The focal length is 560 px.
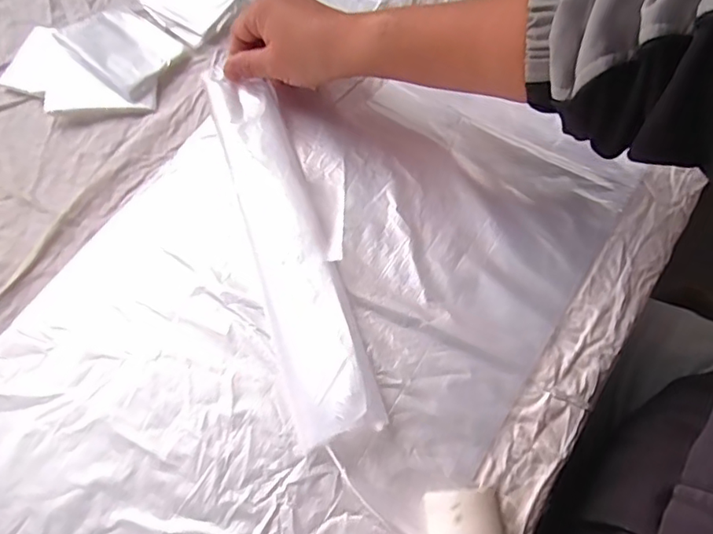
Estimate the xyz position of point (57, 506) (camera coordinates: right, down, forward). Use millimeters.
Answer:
(-174, 139, 325)

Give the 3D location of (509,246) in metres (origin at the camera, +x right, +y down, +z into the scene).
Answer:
(0.105, -0.014, 0.384)

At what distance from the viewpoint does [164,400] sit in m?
0.349

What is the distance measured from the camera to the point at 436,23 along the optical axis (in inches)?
13.47

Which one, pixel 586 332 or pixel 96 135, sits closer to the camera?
pixel 586 332

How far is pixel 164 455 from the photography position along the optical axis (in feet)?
1.095

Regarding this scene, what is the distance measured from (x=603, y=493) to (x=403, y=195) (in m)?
0.230

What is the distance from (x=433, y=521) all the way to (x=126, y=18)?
0.451 meters

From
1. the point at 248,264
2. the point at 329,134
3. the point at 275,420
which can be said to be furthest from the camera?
the point at 329,134

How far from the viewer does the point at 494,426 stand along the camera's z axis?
335mm

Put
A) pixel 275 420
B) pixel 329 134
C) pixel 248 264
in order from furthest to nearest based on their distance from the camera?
pixel 329 134 > pixel 248 264 > pixel 275 420

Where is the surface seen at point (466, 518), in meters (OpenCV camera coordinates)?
(0.054, 0.123, 0.274)

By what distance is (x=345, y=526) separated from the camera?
1.033 ft

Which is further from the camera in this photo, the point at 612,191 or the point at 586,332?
the point at 612,191

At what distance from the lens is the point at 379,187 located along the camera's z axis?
1.339 ft

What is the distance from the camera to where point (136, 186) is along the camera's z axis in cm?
41.6

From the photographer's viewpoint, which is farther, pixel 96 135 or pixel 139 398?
pixel 96 135

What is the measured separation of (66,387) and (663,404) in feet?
1.257

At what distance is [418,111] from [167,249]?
0.213m

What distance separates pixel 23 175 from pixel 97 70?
0.101 meters

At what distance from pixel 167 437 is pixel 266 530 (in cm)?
8.2

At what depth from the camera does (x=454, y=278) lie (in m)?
0.376

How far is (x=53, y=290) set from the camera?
38.2 centimetres
